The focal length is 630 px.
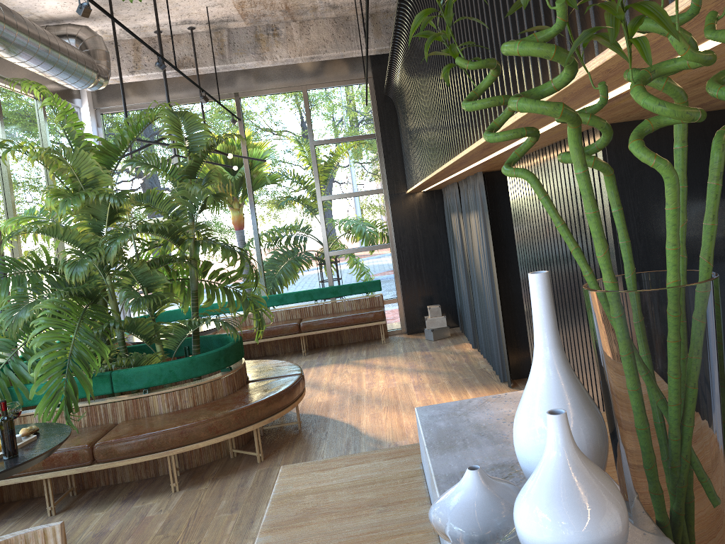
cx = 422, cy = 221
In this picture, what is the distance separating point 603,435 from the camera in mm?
1008

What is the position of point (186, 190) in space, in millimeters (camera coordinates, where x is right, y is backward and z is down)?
(-2067, -5505, -276)

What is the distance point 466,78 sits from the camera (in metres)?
3.54

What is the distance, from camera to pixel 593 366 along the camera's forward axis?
11.8ft

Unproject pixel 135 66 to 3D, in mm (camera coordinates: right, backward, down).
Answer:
(-3705, -8112, -2005)

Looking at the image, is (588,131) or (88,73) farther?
(88,73)

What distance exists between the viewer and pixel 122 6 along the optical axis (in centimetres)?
701

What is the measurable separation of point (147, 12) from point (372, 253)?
428 centimetres

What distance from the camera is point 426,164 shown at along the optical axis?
6.15 m

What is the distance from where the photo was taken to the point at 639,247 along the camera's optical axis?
10.00 feet

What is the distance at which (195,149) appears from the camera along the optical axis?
18.2ft

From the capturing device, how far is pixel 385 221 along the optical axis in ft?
30.4

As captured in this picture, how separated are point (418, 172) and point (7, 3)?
4.63 m

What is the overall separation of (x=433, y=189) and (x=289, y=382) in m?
4.24

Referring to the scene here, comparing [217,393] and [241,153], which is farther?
[241,153]

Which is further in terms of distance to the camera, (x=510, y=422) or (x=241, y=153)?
(x=241, y=153)

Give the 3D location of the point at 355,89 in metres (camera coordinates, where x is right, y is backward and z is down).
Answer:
(-0.99, -9.24, -1.94)

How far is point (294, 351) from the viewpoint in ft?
29.4

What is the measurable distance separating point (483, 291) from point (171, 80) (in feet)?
18.2

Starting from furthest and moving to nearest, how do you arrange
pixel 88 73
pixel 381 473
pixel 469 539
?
pixel 88 73 > pixel 381 473 > pixel 469 539

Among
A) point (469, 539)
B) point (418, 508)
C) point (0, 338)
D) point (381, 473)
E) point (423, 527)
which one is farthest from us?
point (0, 338)

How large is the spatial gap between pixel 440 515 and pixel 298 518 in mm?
671

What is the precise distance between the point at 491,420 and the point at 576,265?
2262 millimetres
